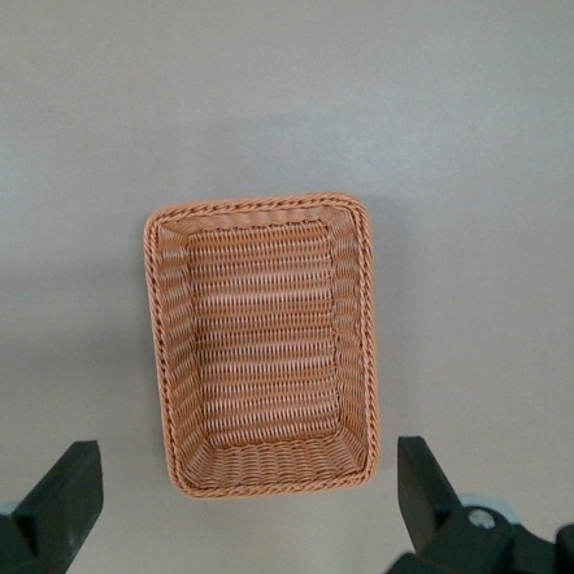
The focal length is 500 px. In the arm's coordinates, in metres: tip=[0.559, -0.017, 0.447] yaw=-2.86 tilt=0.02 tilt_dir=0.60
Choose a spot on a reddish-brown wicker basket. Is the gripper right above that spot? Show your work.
Reddish-brown wicker basket: pixel (261, 282)
Spot straight below the gripper: (277, 269)
Error right in the picture ≈ -0.019 m
Error up in the picture ≈ -0.015 m
Picture right, in the arm's axes = (cos(yaw), sin(yaw)) = (cos(-2.86), sin(-2.86)) = (-0.961, -0.278)
Picture up, in the arm's axes = (-sin(yaw), cos(yaw)) = (0.278, -0.961)
Move = error right × picture right + error up × picture up = -0.019 × (-0.961, -0.278) + (-0.015) × (0.278, -0.961) = (0.014, 0.020) m
Target = tip + move = (0.559, -0.017) + (0.014, 0.020) = (0.573, 0.003) m
Length of the move = √(0.014² + 0.020²) = 0.024 m
Lined up (within 0.02 m)? 0.024 ≥ 0.02, so no
